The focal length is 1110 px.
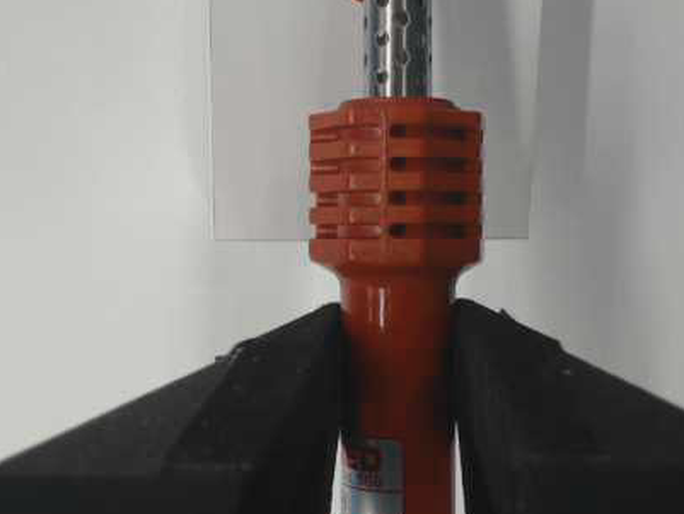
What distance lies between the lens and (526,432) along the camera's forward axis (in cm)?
9.4

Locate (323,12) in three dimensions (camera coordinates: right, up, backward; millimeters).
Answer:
(-3, 38, -172)

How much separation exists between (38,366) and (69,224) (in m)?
0.029

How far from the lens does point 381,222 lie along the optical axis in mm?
148

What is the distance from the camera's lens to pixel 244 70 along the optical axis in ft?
0.573

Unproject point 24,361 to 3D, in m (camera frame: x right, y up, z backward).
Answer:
(-0.060, -0.020, -0.211)

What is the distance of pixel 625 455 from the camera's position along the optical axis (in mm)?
88

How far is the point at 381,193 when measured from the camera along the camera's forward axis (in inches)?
5.85

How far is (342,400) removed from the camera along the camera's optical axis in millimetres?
154

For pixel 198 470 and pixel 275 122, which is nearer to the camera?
pixel 198 470

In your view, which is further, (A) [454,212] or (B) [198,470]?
(A) [454,212]

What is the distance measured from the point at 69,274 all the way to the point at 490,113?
83mm

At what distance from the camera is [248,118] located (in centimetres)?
17.7

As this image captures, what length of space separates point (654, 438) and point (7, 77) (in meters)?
0.141

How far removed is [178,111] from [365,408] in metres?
0.071

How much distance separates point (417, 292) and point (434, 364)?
0.034 feet

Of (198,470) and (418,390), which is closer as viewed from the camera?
(198,470)

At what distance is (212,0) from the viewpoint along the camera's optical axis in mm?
172

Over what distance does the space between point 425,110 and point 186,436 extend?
0.069 m

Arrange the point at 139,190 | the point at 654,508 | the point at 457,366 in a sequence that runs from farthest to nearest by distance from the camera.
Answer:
the point at 139,190
the point at 457,366
the point at 654,508

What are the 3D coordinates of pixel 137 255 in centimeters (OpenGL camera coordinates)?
(-3.8, 0.0, -20.6)

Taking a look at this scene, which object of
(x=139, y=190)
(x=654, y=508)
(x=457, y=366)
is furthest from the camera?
(x=139, y=190)

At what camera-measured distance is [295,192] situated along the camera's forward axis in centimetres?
18.1
